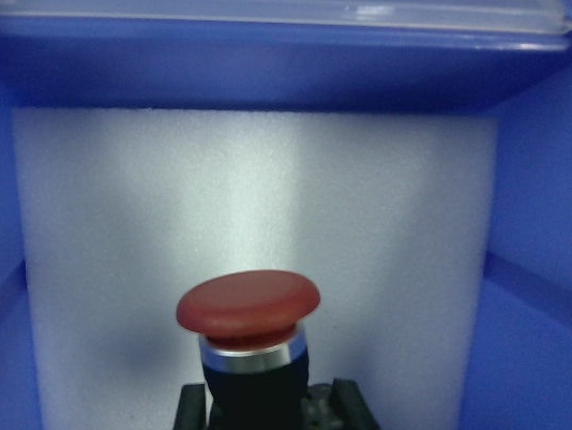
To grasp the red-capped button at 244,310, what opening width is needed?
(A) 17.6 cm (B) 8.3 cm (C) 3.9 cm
C
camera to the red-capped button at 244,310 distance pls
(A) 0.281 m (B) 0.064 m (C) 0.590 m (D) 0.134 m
D
